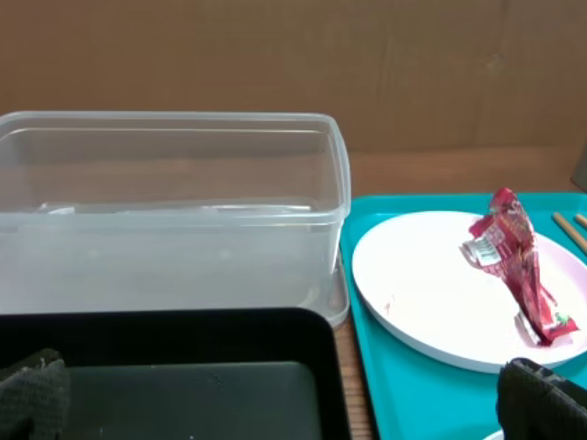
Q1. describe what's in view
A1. A clear plastic container and a black tray sit beside a teal tray holding a white plate with a crumpled red wrapper on it.

Q2. Depth reading at the surface at [479, 208] in mm? Just the number.
A2. 475

Q3. Tell me the distance from the camera to the tub located at [120, 203]. (Unit: mm) Just the number.
A3. 468

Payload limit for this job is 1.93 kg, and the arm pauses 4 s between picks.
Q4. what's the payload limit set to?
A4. The payload limit is 1.93 kg.

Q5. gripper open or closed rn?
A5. Open

Q6. Say how far the surface at [336, 93] is from the surface at [83, 335]. (Unit: mm) Just the number.
A6. 425

Q7. Let me check the distance from the surface at [462, 29] to the tub located at [120, 203]. (Unit: mm) Just the number.
A7. 457

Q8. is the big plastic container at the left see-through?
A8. Yes, it's clear

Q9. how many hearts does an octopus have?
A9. Three

